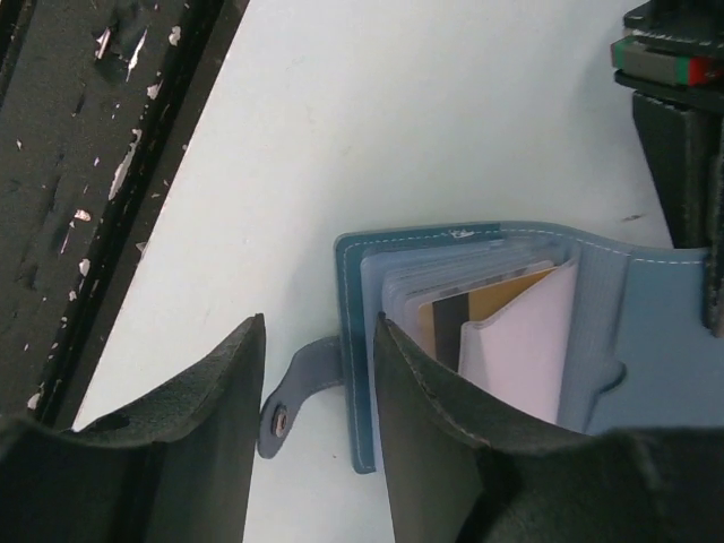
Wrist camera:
Input: Estimate the distance from the camera to the spot at (674, 269). (in millimeters)
Output: 158 mm
Input: please estimate depth for the tan-orange card at (490, 303)
(in millimeters)
Output: 168 mm
Input: Find the depth of the white card at (518, 351). (in millimeters)
Output: 175 mm
Input: What's the z-distance of the spot at (537, 385) from the camera? (in millimeters)
Output: 186 mm
